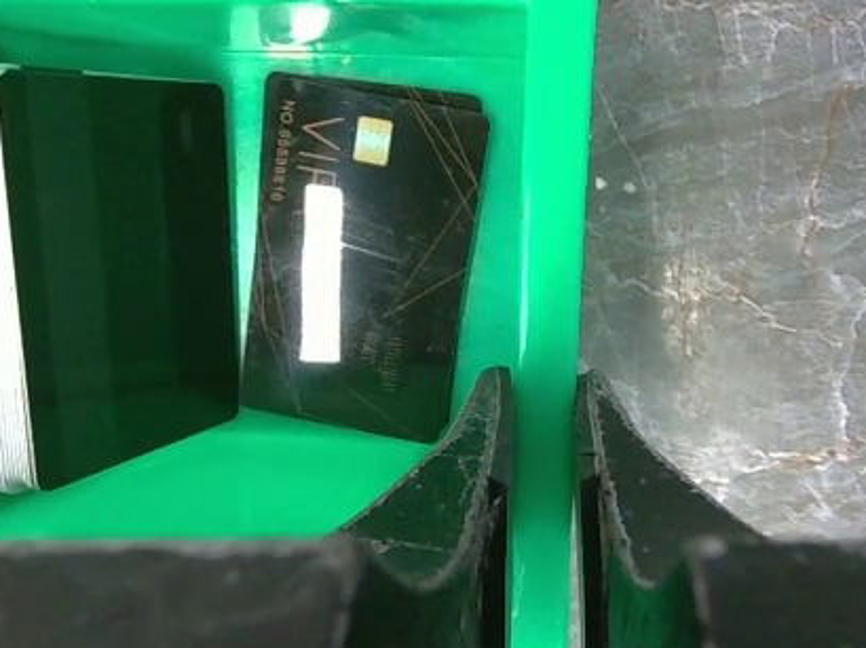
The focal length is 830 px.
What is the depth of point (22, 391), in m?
0.159
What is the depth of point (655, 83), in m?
0.201
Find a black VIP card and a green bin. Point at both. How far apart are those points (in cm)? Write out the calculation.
Black VIP card: pixel (374, 169), depth ≈ 19.6 cm
Green bin: pixel (486, 17), depth ≈ 13.7 cm
Gap in the image plane ≈ 3.6 cm
Depth gap = 19.6 − 13.7 = 5.9 cm
Distance = √(gap in the image plane² + depth gap²) = √(3.6² + 5.9²) = 6.9 cm
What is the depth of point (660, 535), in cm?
7.8
